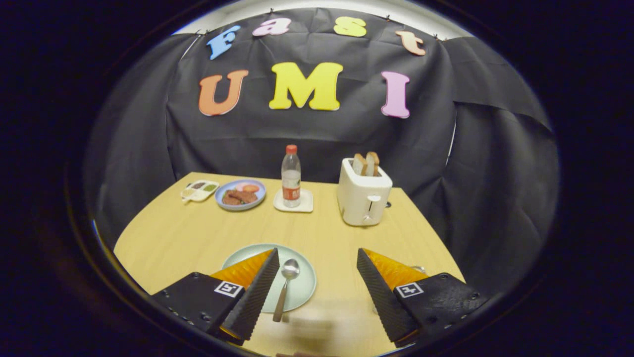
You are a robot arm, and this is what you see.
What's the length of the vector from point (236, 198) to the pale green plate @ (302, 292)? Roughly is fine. About 42 centimeters.
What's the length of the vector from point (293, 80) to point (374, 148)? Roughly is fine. About 58 centimeters.
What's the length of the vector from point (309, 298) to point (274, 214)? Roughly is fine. About 33 centimeters.
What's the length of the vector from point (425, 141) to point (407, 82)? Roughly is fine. About 41 centimeters.
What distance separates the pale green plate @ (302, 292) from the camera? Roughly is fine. Approximately 24 centimeters.
